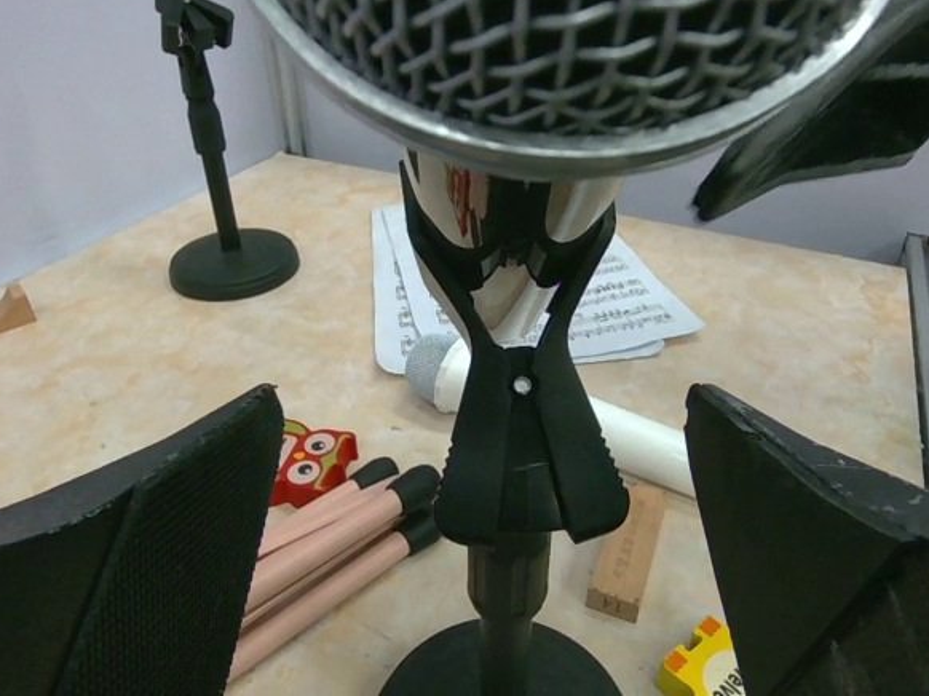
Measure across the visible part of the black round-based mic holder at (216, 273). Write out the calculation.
Physical size ≈ 10.7 cm
Opposite edges: (169, 277), (298, 253)
Size in pixels = sqrt((298 - 169)^2 + (277 - 253)^2) = 131 px
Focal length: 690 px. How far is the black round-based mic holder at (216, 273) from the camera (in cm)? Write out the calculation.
Depth = focal length * physical size / size in pixels = 690 * 10.7 / 131 = 56.4 cm
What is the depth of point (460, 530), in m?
0.128
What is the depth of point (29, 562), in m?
0.066
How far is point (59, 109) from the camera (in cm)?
63.6
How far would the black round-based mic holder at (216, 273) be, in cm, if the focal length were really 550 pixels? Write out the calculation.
Depth = focal length * physical size / size in pixels = 550 * 10.7 / 131 = 44.9 cm
